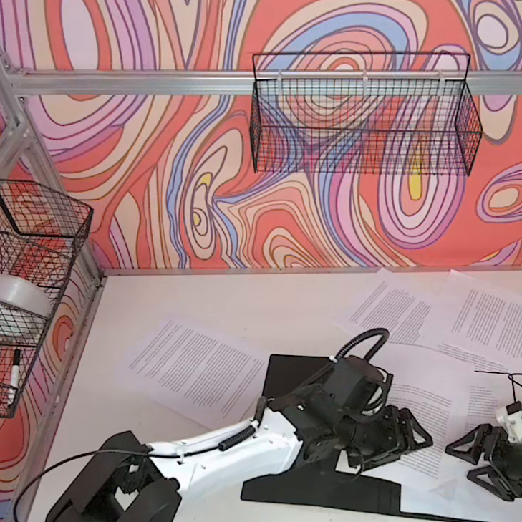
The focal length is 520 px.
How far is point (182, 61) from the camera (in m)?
0.916
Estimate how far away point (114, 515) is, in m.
0.477
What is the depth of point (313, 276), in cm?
125.9
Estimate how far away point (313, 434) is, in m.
0.612
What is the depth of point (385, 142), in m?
1.045
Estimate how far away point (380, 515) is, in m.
0.871
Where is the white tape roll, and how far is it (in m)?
(4, 308), 0.713 m
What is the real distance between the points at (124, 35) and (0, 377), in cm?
58.7
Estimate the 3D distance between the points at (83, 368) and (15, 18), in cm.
62.3
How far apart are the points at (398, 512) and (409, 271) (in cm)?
58.8
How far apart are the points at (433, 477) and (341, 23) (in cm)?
78.2
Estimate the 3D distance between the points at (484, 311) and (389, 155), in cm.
40.0
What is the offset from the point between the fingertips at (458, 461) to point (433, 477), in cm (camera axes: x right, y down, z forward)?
-4.1, 3.0, 0.8
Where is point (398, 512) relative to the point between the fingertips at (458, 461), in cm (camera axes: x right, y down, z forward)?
-10.4, 8.1, -1.4
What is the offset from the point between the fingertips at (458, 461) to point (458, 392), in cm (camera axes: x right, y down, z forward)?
3.1, -10.2, 11.9
